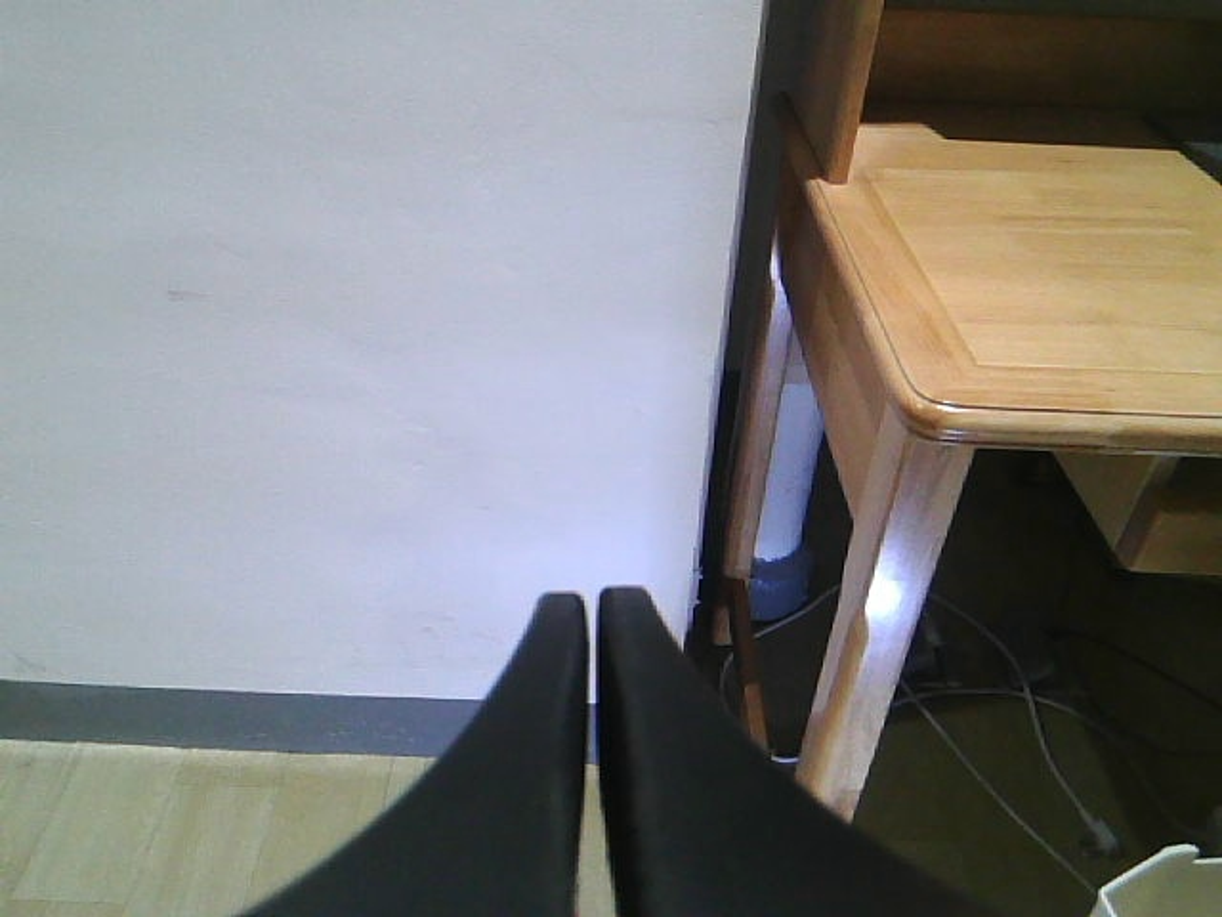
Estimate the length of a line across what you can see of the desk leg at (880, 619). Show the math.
Real size ≈ 4.8 cm
Opposite edges: (839, 605), (913, 630)
Apparent size = sqrt((913 - 839)^2 + (630 - 605)^2) = 78 px
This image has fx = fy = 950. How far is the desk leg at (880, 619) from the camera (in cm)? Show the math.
Depth = focal length * real size / apparent size = 950 * 4.8 / 78 = 58.5 cm
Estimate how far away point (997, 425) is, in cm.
48.0
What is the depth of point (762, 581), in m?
1.336
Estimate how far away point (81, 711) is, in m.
1.120
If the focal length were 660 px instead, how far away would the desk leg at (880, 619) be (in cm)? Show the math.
Depth = focal length * real size / apparent size = 660 * 4.8 / 78 = 40.6 cm
